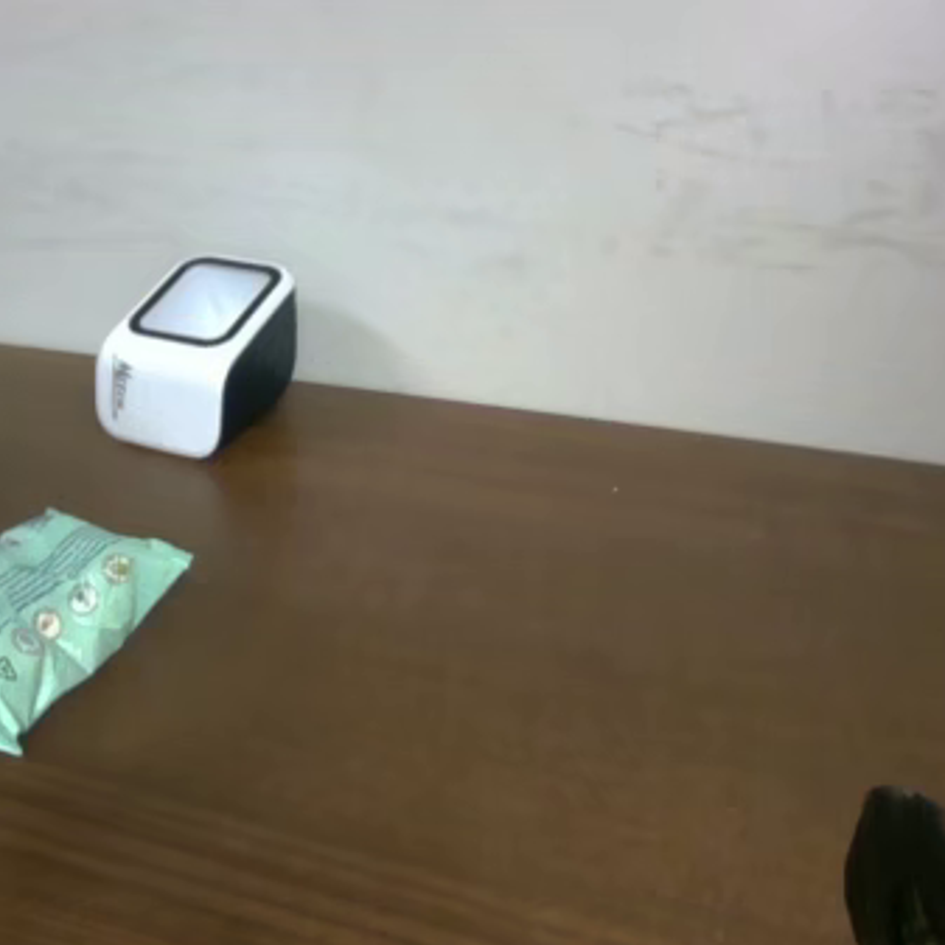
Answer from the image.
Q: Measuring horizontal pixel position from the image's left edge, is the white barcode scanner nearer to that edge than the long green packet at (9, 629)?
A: No
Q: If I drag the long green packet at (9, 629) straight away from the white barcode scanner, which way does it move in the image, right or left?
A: Left
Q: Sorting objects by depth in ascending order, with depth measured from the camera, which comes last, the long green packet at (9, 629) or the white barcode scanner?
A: The white barcode scanner
